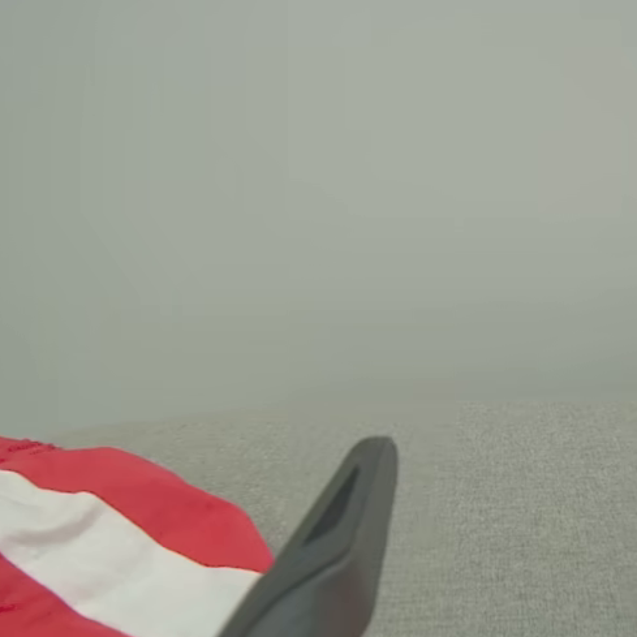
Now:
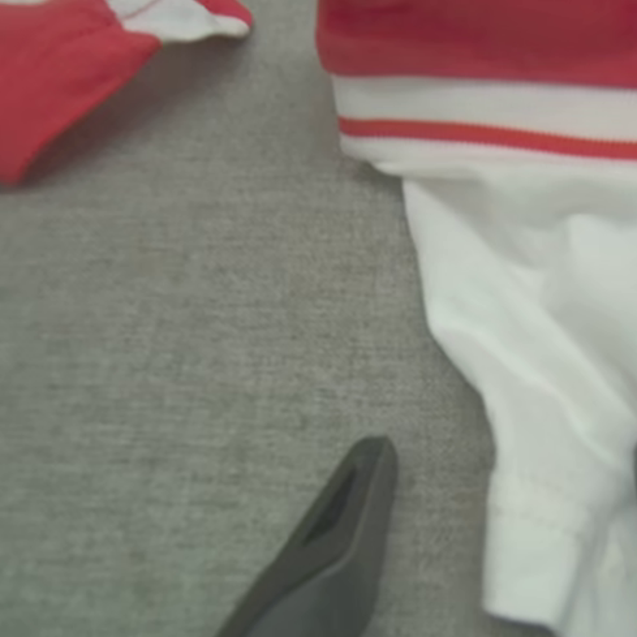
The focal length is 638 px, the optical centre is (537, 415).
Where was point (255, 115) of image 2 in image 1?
out of view
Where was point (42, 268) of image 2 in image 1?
out of view
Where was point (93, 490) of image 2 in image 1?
out of view
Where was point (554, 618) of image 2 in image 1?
out of view
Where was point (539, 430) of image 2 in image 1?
out of view
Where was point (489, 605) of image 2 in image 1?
out of view
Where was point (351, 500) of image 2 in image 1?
on the gripper
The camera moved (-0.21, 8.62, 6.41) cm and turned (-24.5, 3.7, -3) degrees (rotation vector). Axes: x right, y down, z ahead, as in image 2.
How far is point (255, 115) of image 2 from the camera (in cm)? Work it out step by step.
Same point in image 1: out of view, so can't triangulate
Estimated depth ~ 15.0 cm
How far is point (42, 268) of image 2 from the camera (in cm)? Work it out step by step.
Same point in image 1: out of view, so can't triangulate
Estimated depth ~ 12.0 cm
